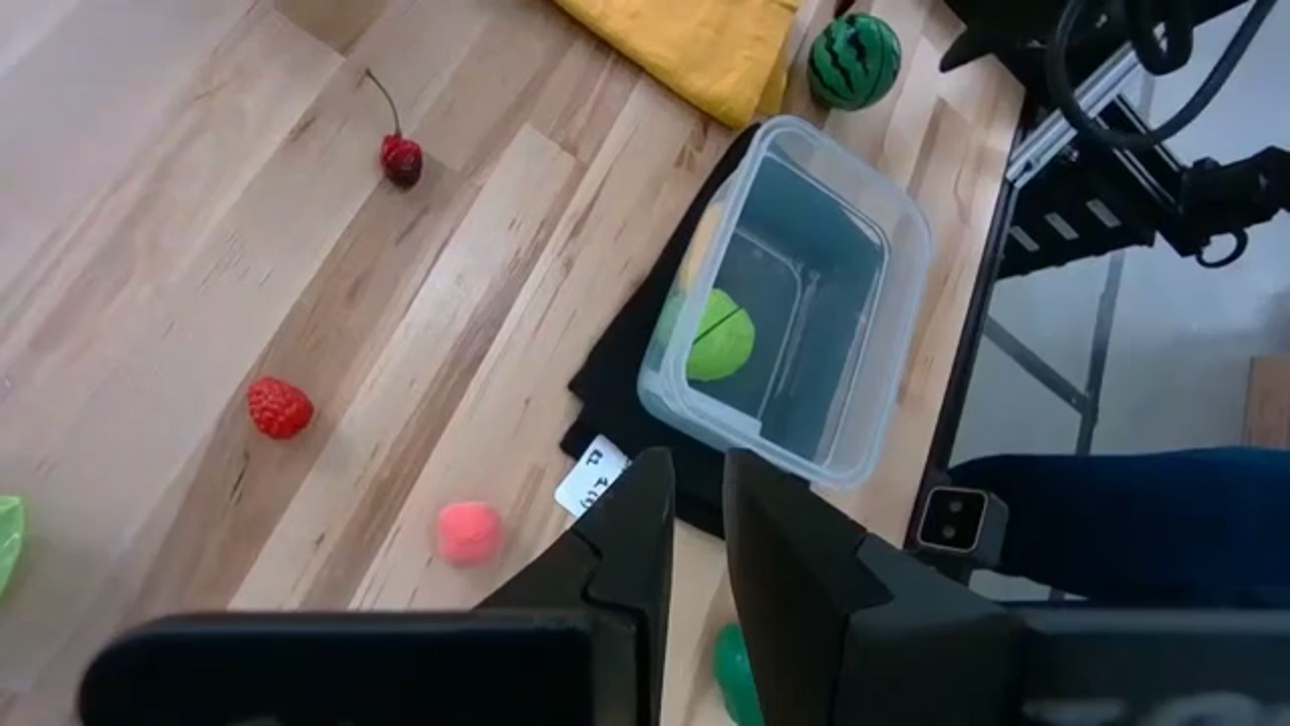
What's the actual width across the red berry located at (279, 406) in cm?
2.7 centimetres
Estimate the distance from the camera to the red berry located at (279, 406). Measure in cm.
27.5 centimetres
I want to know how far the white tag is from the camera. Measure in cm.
35.7 centimetres
